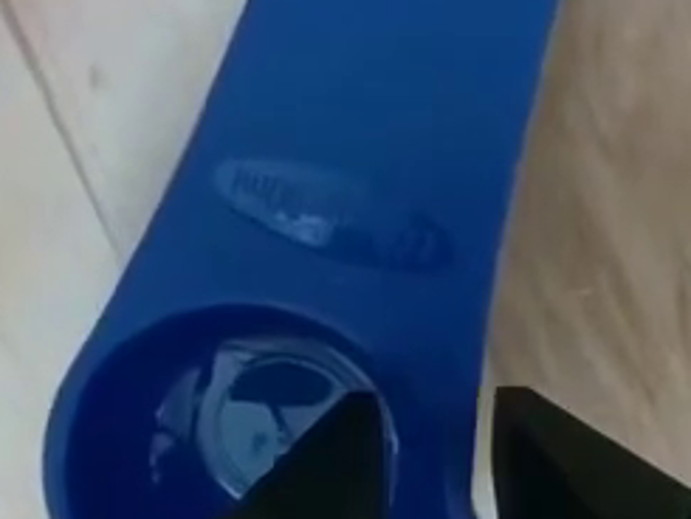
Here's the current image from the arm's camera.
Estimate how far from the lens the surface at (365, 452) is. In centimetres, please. 8.6 cm.
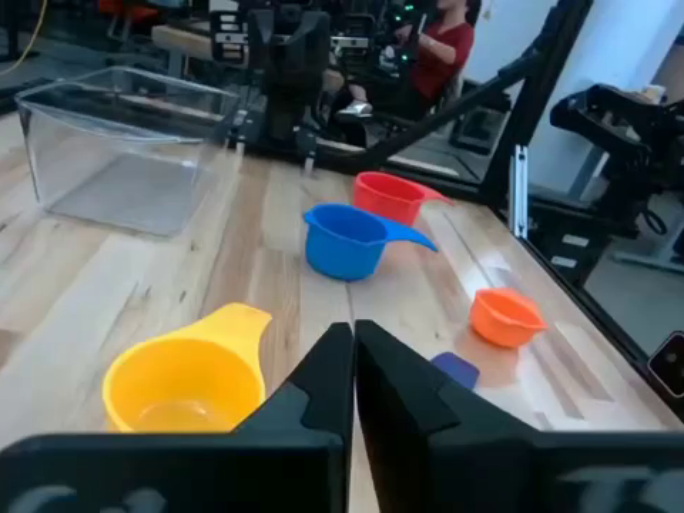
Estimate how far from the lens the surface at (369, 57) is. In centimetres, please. 53.3 cm.
